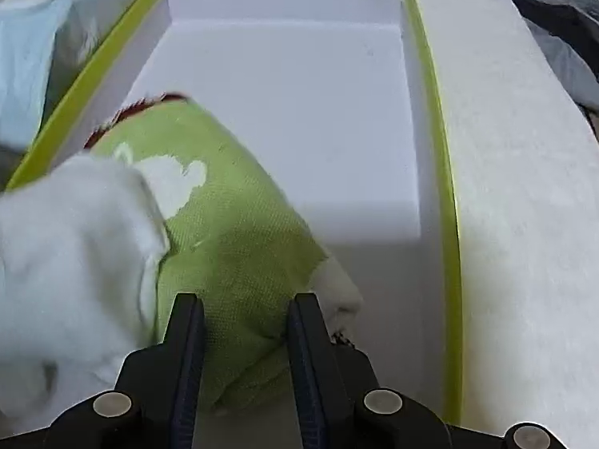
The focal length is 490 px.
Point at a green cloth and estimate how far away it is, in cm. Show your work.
Position in the image: (245, 254)
Endpoints: (160, 270), (302, 221)
Span in pixels = √((302 − 160)² + (270 − 221)²) = 150 px
Physical span ≈ 4.2 cm
Depth = focal length × physical span ÷ span in pixels = 490 × 4.2 ÷ 150 = 13.7 cm
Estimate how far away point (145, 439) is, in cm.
7.2
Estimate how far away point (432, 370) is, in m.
0.13
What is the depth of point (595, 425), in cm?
11.3
